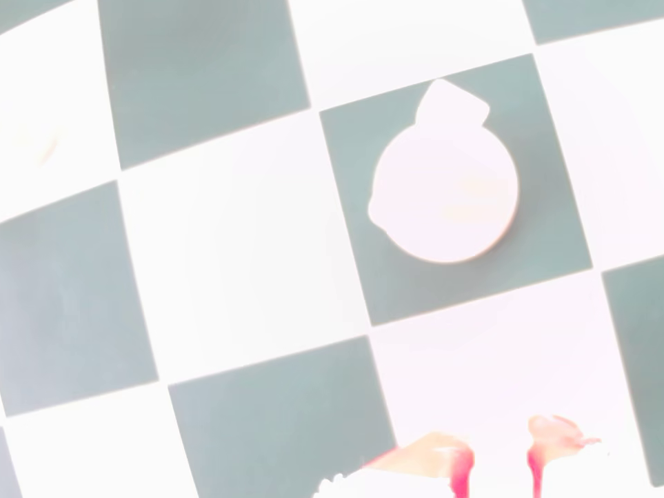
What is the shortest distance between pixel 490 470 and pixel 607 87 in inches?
2.55

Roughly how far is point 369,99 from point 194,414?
0.198 feet

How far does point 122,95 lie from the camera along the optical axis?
14.8 cm

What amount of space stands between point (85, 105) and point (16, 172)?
0.76 inches

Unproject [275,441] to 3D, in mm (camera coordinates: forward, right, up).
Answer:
(138, -10, -32)

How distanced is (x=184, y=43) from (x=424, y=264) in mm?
58

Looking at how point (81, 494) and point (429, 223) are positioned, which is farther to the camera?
point (81, 494)

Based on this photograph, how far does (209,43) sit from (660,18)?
78 mm

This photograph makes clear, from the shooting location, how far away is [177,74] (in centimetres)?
14.6

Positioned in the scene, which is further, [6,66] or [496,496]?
[6,66]

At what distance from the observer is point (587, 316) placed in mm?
129

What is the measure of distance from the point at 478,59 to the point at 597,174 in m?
0.027

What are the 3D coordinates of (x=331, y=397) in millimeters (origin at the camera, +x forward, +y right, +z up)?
(136, 0, -24)

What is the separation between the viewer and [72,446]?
146mm

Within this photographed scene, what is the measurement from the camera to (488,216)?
0.126 meters

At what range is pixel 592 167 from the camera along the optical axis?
0.428 ft

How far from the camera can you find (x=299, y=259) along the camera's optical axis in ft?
0.456

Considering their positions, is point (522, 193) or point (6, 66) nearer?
point (522, 193)

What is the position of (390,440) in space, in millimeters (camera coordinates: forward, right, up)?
(134, 9, -31)

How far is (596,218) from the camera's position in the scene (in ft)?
0.426

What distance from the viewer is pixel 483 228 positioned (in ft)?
0.411
